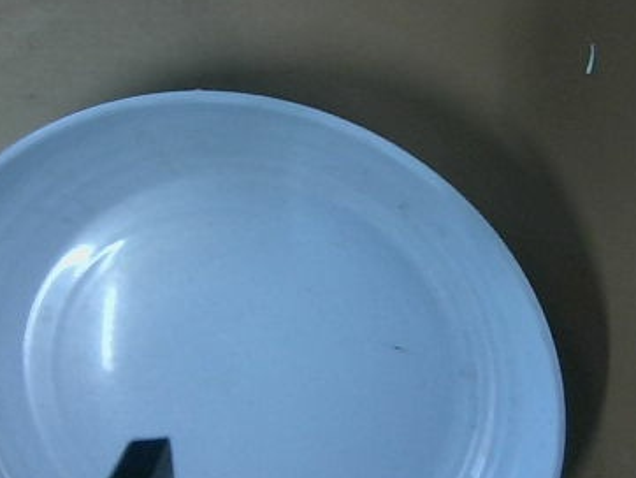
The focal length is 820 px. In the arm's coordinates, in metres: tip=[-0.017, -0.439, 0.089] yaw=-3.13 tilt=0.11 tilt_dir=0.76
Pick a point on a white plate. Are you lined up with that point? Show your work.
White plate: pixel (225, 273)
Going straight down, the gripper lands at: (420, 295)
Gap right in the picture ≈ -0.059 m
Gap up in the picture ≈ 0.007 m
Picture right, in the arm's axes = (cos(yaw), sin(yaw)) = (cos(-3.13), sin(-3.13)) = (-1.000, -0.012)
Picture up, in the arm's axes = (-sin(yaw), cos(yaw)) = (0.012, -1.000)
Move = gap right · picture right + gap up · picture up = -0.059 · (-1.000, -0.012) + 0.007 · (0.012, -1.000) = (0.059, -0.006) m
Target = tip + move = (-0.017, -0.439) + (0.059, -0.006) = (0.042, -0.445) m
Distance to move = √(0.059² + (-0.006)²) = 0.059 m
Lined up (within 0.02 m)? 0.059 ≥ 0.02, so no
